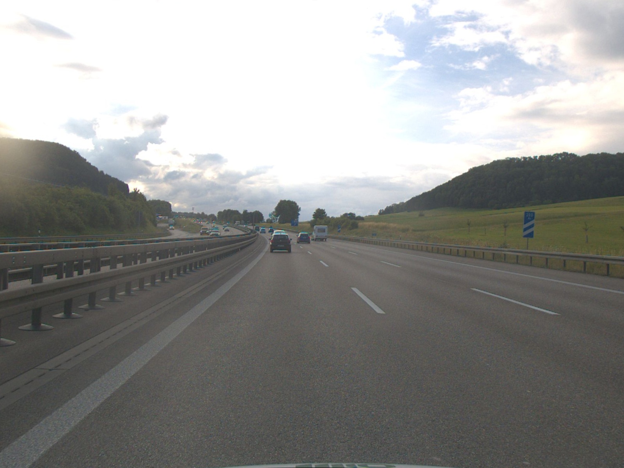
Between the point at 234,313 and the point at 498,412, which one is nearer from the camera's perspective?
the point at 498,412

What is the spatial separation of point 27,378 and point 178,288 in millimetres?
11315

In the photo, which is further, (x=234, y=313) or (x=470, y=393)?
(x=234, y=313)

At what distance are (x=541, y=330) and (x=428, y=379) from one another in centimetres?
461

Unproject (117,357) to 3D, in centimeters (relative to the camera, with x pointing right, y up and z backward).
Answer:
(-252, -152, -816)

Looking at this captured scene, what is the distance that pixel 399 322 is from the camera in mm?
11577

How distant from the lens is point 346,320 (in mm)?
11824

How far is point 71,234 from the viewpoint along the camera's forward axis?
7744 cm

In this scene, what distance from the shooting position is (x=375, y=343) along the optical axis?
366 inches

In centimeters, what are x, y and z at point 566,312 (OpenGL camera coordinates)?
(533, -158, -1319)

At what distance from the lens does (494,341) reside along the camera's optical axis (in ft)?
31.4

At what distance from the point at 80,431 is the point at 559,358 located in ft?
19.7

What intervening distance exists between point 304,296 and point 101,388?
10.0 meters

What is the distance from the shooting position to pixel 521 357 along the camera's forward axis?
8.29m

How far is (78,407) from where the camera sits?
5637 mm

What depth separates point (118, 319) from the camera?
36.9 feet

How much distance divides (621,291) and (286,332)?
12.3 m

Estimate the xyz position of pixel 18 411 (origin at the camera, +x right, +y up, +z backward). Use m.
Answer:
(-2.58, -1.49, -5.55)

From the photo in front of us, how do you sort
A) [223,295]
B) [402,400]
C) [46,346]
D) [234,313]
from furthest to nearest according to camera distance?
[223,295]
[234,313]
[46,346]
[402,400]

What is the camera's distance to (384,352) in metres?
8.62

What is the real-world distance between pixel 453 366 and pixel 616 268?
22.4 metres

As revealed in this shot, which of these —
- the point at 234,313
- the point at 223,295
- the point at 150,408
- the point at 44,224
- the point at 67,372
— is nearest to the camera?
the point at 150,408

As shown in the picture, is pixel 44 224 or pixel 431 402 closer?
pixel 431 402
